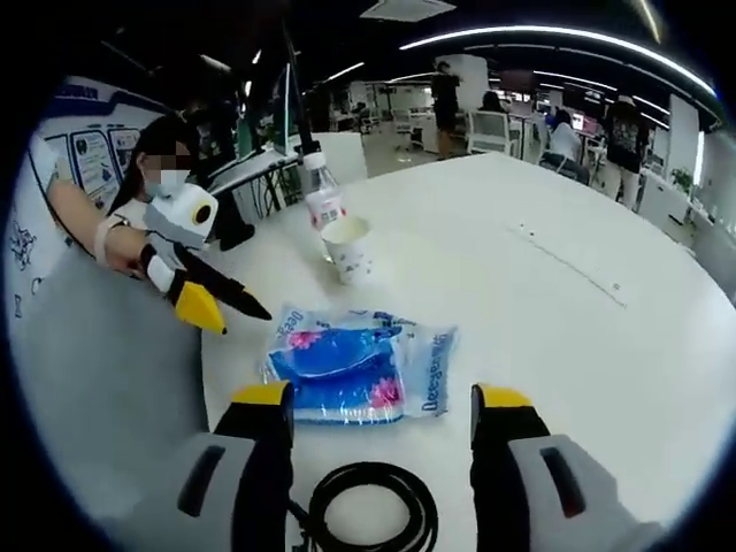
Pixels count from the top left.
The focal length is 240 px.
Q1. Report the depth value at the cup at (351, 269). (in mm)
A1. 327

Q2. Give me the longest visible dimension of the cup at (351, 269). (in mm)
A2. 98

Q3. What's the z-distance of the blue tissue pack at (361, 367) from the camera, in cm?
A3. 21.1

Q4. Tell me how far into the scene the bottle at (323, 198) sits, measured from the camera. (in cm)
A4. 33.1

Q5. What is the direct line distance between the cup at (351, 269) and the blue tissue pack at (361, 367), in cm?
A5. 15.1

